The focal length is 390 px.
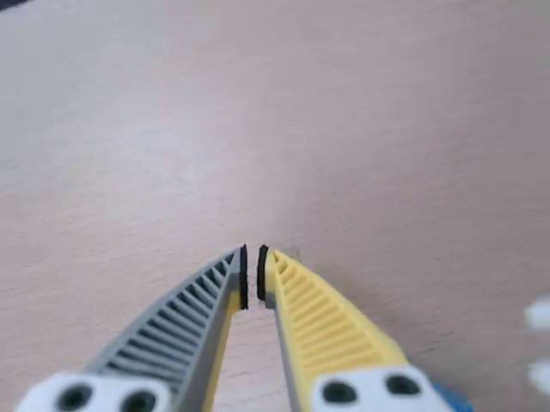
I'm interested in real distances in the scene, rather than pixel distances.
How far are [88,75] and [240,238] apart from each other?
0.326ft

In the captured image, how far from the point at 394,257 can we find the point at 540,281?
0.147 ft

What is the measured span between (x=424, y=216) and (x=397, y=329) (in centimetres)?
3.9

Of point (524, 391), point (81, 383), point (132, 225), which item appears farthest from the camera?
point (132, 225)

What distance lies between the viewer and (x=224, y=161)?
15.2 cm

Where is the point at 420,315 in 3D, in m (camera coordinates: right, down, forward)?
(0.051, 0.038, 0.130)

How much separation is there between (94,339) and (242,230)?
2.88 inches

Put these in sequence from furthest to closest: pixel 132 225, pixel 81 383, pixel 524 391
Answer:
pixel 132 225, pixel 524 391, pixel 81 383

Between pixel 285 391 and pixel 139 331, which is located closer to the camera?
pixel 139 331

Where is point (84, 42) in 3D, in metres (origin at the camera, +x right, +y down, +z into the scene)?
(-0.080, -0.071, 0.174)

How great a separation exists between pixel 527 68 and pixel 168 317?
5.86 inches

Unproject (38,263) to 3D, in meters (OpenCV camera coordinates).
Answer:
(-0.094, 0.026, 0.163)

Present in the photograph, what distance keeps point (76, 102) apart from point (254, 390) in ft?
0.454

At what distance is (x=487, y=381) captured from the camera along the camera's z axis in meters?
0.124

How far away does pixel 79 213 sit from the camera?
16.2 cm

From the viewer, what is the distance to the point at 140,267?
15.3 cm

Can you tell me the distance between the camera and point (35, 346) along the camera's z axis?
0.159 meters

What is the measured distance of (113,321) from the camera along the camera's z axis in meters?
0.153

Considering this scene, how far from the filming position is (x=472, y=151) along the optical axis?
136 millimetres

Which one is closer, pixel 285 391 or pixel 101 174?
pixel 285 391

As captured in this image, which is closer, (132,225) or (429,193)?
(429,193)

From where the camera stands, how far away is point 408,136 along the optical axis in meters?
0.140

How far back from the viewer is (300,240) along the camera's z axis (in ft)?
0.463
